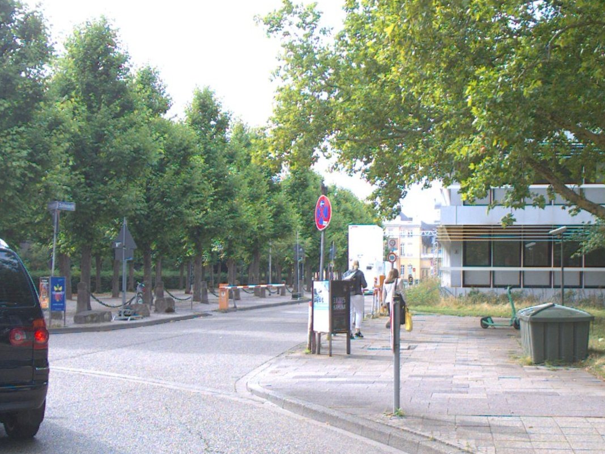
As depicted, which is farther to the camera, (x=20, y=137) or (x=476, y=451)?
(x=20, y=137)

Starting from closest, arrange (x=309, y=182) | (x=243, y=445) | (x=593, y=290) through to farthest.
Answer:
(x=243, y=445)
(x=593, y=290)
(x=309, y=182)

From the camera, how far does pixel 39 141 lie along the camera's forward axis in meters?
25.4

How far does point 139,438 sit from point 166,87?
33230 millimetres

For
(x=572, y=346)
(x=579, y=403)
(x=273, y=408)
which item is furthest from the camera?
(x=572, y=346)

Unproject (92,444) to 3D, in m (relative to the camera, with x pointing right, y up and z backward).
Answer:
(-1.84, -1.81, -7.95)

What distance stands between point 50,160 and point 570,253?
30.4m

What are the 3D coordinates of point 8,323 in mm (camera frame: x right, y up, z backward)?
(-2324, -726, -7214)

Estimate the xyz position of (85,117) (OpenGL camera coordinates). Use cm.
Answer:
(-728, 351, -3088)

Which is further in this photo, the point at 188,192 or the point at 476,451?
the point at 188,192

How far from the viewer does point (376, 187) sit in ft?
112

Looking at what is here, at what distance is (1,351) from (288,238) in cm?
5894

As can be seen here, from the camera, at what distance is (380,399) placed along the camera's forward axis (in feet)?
32.1

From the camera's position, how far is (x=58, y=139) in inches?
1038

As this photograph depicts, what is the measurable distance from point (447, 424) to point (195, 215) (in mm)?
31358

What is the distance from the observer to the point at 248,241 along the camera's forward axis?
58.9 metres

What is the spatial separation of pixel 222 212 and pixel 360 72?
22.1 metres

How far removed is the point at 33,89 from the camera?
25527 millimetres

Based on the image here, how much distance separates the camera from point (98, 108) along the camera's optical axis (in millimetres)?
31658

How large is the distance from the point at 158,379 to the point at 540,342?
583cm

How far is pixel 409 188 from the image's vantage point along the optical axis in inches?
1213

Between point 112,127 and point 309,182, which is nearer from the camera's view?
point 112,127

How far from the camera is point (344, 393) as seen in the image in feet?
33.5
